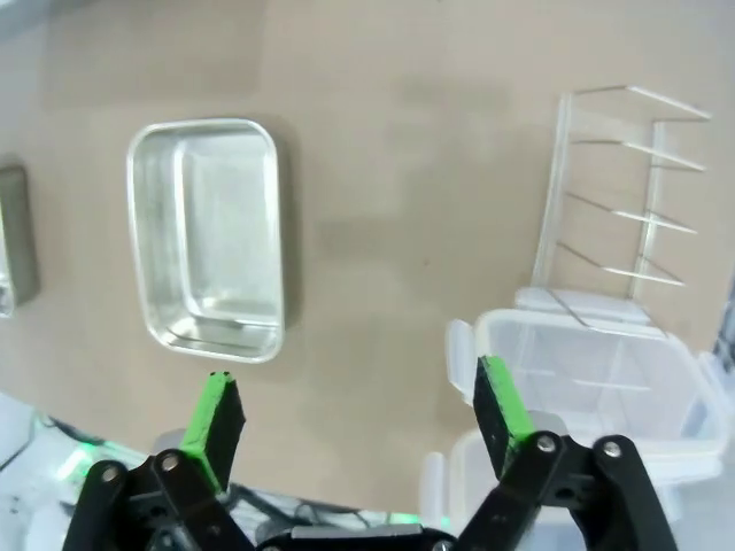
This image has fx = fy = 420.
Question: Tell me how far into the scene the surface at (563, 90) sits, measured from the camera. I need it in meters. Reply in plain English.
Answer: The estimated depth of the surface at (563, 90) from the camera is 0.281 m.

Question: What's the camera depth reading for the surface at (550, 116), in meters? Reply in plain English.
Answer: Measured from the camera, the surface at (550, 116) is 0.288 m away.

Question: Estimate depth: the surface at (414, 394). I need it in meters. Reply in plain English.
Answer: The distance from the camera to the surface at (414, 394) is 0.357 m.

